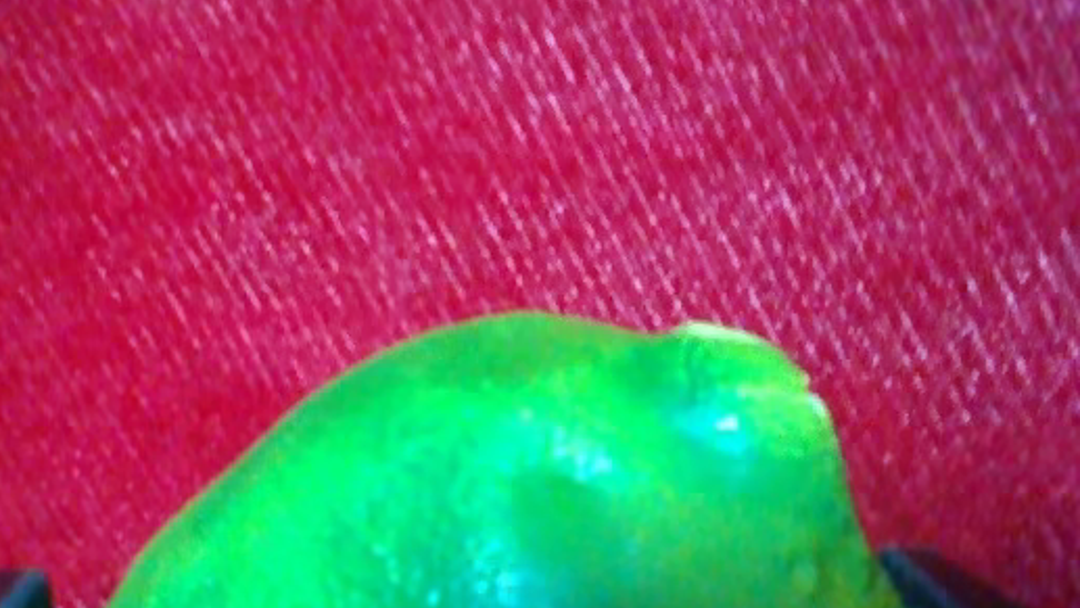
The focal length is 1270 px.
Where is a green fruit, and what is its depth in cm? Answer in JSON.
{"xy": [544, 571], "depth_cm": 8.1}
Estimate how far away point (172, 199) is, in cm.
14.2
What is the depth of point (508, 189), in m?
0.14
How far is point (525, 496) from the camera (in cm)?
8.4
